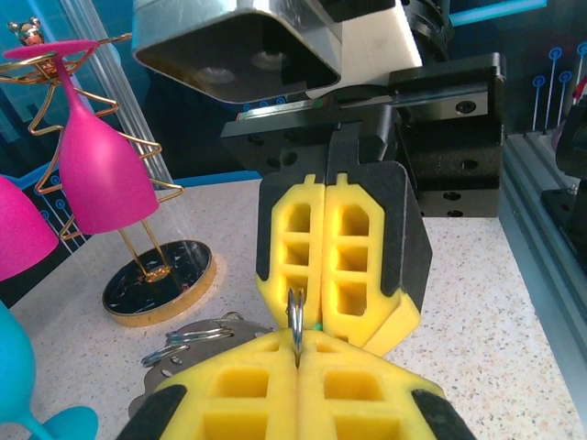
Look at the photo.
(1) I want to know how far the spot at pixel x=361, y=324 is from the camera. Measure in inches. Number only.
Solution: 4.1
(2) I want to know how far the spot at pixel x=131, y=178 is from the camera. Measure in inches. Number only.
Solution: 13.7
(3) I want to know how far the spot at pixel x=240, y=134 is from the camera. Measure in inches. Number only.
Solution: 5.4
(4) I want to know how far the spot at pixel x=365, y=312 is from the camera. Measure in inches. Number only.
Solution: 4.1
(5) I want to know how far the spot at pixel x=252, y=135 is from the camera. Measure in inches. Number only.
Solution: 5.4
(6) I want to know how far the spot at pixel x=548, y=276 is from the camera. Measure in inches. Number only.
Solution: 14.1
